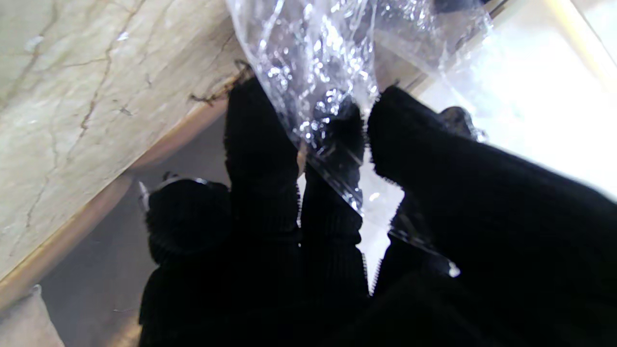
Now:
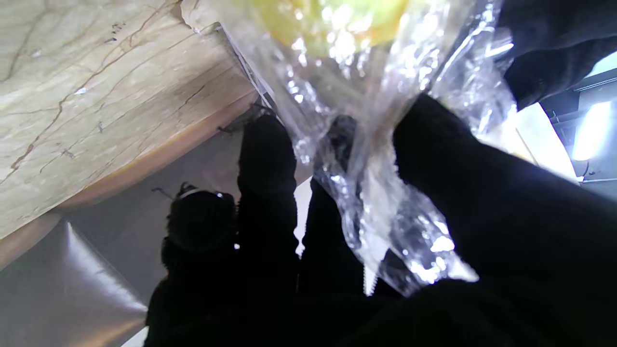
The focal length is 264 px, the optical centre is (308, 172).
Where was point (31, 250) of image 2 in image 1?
[115, 208]
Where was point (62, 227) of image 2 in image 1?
[136, 186]
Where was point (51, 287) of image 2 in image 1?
[137, 238]
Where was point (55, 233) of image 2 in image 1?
[130, 194]
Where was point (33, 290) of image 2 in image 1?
[124, 241]
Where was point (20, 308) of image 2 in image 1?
[116, 256]
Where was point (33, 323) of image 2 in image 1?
[129, 267]
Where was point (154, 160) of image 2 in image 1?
[202, 118]
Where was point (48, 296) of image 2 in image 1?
[137, 245]
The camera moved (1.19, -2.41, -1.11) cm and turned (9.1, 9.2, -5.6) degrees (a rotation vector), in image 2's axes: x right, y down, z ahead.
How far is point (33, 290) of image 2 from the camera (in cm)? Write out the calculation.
Same point in image 1: (124, 241)
Lens distortion: too large to triangulate
Depth ≈ 35.0 cm
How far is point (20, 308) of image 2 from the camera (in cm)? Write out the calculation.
Same point in image 1: (116, 256)
Lens distortion: too large to triangulate
Depth ≈ 34.0 cm
